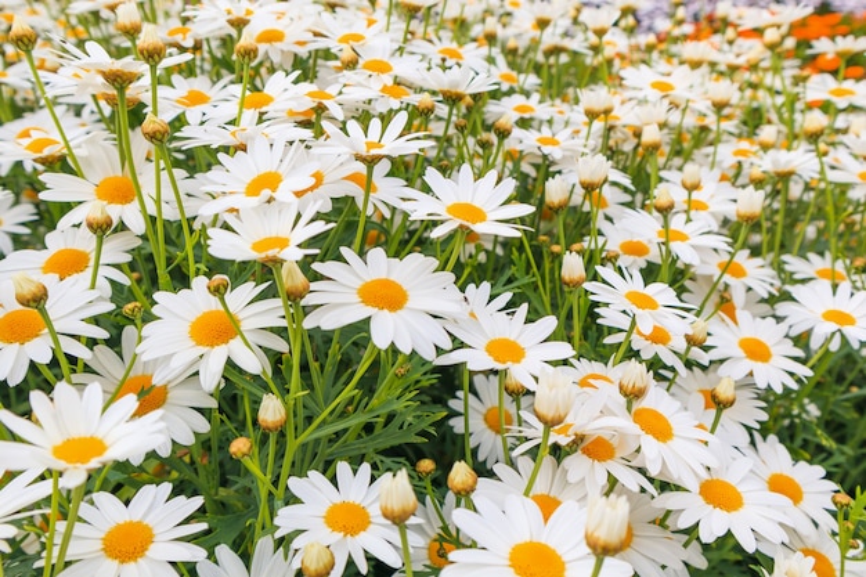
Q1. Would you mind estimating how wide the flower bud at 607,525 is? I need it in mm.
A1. about 10 millimetres

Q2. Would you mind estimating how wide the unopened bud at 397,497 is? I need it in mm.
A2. about 10 millimetres

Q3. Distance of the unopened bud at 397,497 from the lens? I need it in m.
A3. about 0.306 metres

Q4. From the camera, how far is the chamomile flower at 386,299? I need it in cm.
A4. about 36.5 centimetres

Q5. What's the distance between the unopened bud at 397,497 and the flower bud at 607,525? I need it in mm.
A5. about 56 millimetres

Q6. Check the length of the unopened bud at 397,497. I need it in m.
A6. about 0.014 metres

